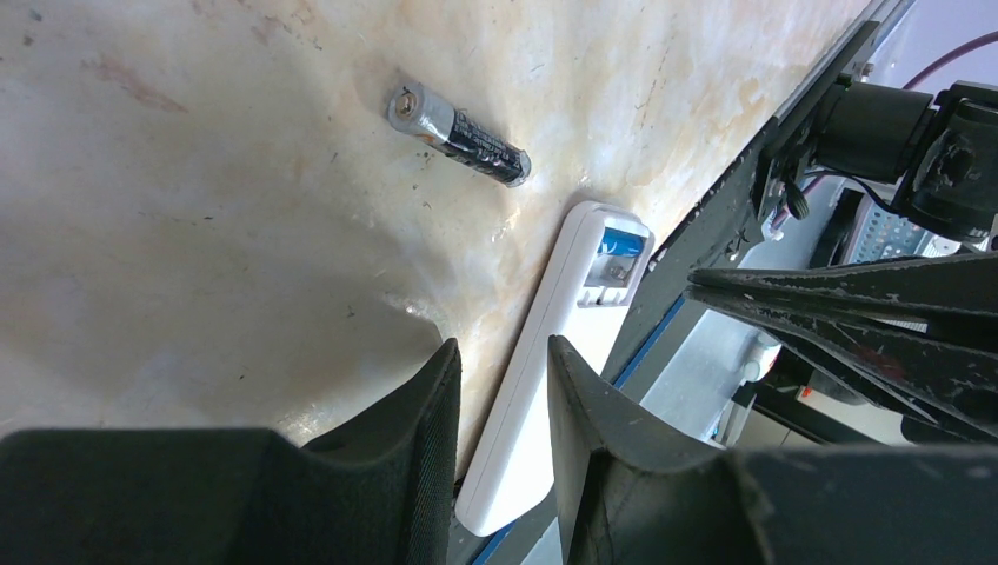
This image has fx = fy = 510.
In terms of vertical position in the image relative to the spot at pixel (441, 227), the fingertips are further down.
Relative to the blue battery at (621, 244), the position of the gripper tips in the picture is lower.
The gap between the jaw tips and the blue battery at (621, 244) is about 0.066 m.
